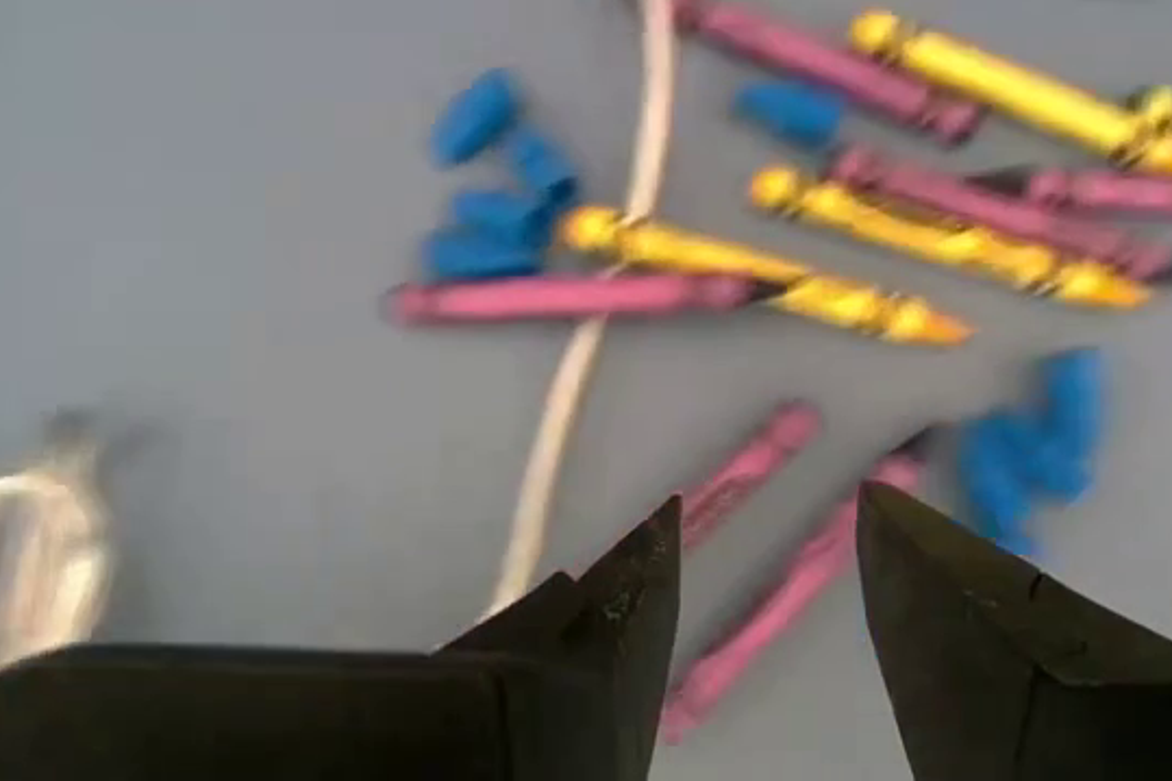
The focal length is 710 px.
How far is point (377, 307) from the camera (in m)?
0.16
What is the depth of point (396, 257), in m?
0.17
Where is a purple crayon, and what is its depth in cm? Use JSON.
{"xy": [896, 181], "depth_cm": 16.0}
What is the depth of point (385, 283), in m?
0.16
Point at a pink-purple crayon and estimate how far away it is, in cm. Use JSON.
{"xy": [786, 51], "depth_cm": 16.4}
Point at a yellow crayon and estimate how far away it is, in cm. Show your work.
Pixel: (840, 301)
Opposite edges: (564, 220), (966, 337)
Apparent size = sqrt((966 - 564)^2 + (337 - 220)^2) = 419 px
True size ≈ 9.3 cm
Distance from the camera = focal length * true size / apparent size = 710 * 9.3 / 419 = 15.8 cm
